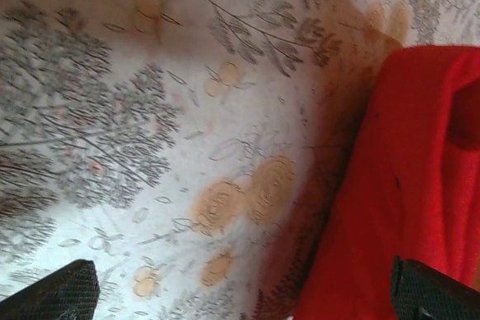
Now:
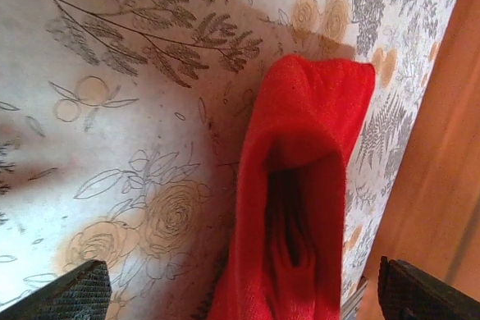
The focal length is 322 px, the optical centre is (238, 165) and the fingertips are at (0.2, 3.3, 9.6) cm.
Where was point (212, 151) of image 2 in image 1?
[301, 134]
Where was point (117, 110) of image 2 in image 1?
[242, 90]
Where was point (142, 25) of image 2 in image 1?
[262, 26]
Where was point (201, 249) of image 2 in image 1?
[287, 223]
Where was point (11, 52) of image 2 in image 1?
[188, 42]
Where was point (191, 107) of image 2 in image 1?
[289, 93]
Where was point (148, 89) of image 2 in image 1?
[262, 76]
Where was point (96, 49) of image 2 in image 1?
[234, 42]
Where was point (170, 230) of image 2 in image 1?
[267, 199]
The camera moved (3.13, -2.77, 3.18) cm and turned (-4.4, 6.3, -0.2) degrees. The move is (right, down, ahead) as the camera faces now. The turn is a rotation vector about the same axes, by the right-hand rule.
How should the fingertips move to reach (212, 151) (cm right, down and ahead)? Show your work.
Same point in image 1: (301, 134)
Lens distortion: small
With the camera's turn undone = (301, 134) rotated by (4.4, -6.3, 0.2) degrees = (265, 110)
Parallax in x = 265 − 212 = 53 px
Pixels from centre = 265 − 238 = 27 px
Depth = (focal length × move right − pixels from centre × move ahead) / parallax = (322 × 3.13 − 27 × 3.18) / 53 = (1007.86 − 85.86) / 53 = 922 / 53 = 17.4 cm
Right of the camera = (x − centre x) × depth / focal length = (212 − 238) × 17.4 / 322 = -1.4 cm
Down from the camera = (y − centre y) × depth / focal length = (151 − 165) × 17.4 / 322 = -0.8 cm
From the fingertips = (right, down, depth) − fingertips = (-1.4, -0.8, 17.4) − (0.2, 3.3, 9.6) = (-1.6, -4.1, 7.8) cm
Between the fingers? no
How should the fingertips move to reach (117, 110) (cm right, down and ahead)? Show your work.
Same point in image 1: (242, 90)
Lens distortion: small
With the camera's turn undone = (242, 90) rotated by (4.4, -6.3, 0.2) degrees = (206, 63)
Parallax in x = 206 − 117 = 89 px
Pixels from centre = 206 − 238 = -32 px
Depth = (focal length × move right − pixels from centre × move ahead) / parallax = (322 × 3.13 − (-32) × 3.18) / 89 = (1007.86 − (-101.76)) / 89 = 1109.62 / 89 = 12.5 cm
Right of the camera = (x − centre x) × depth / focal length = (117 − 238) × 12.5 / 322 = -4.7 cm
Down from the camera = (y − centre y) × depth / focal length = (110 − 165) × 12.5 / 322 = -2.1 cm
From the fingertips = (right, down, depth) − fingertips = (-4.7, -2.1, 12.5) − (0.2, 3.3, 9.6) = (-4.9, -5.4, 2.9) cm
Between the fingers? no
